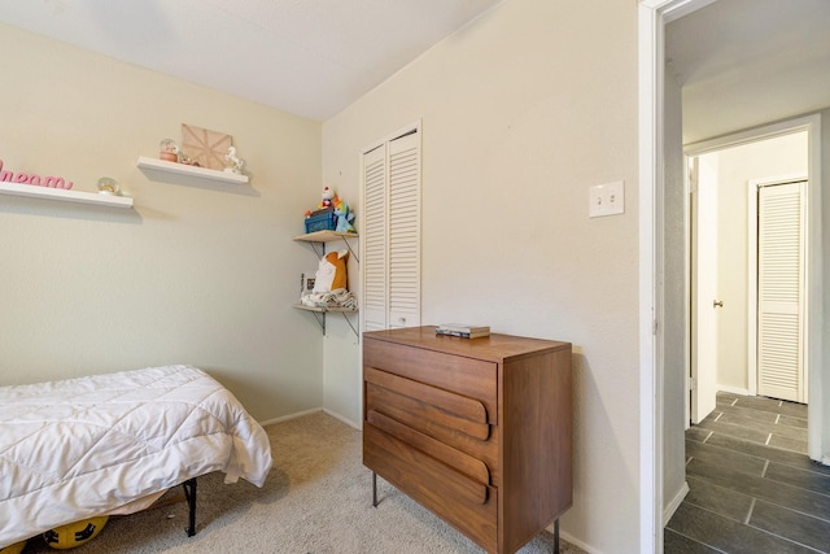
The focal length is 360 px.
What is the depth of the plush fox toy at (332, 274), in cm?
284.0
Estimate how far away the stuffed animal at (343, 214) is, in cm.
272.9
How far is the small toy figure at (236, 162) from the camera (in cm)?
265.4
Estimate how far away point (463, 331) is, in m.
1.642
